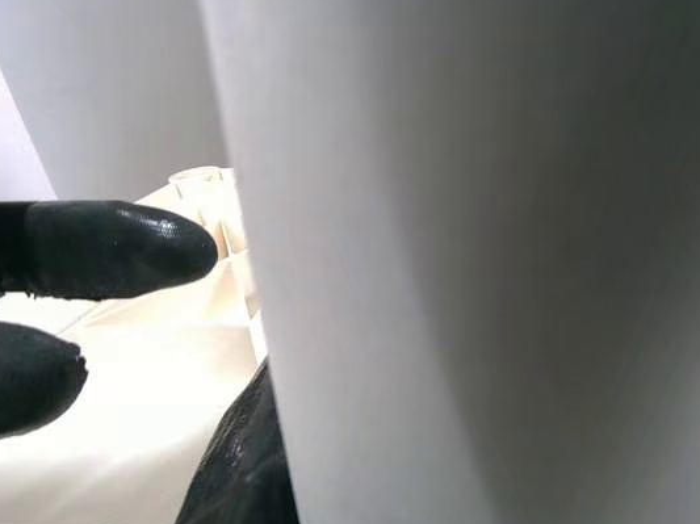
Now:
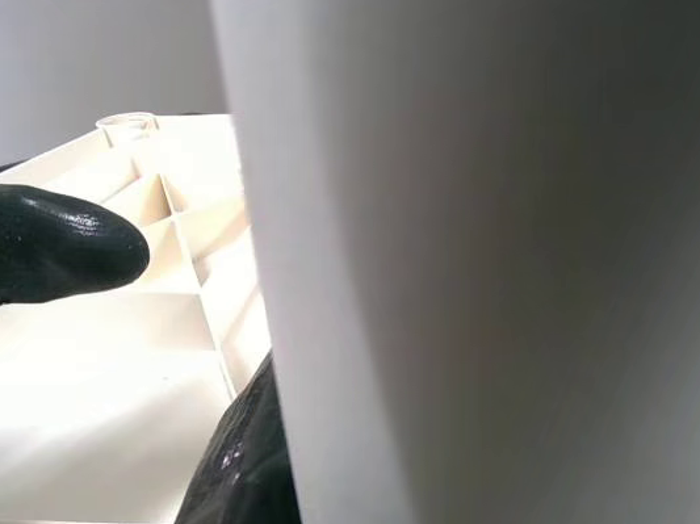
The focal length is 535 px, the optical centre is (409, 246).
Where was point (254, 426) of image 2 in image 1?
on the gripper
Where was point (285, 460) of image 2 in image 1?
on the gripper
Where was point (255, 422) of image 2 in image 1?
on the gripper
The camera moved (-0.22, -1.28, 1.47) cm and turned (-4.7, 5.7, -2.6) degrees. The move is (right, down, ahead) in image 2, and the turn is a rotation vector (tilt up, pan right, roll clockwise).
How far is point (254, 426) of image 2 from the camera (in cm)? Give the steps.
In image 1: it moves with the camera, so can't triangulate
Estimated depth: about 6.5 cm
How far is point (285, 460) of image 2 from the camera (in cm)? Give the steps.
In image 1: it moves with the camera, so can't triangulate
Estimated depth: about 6.3 cm
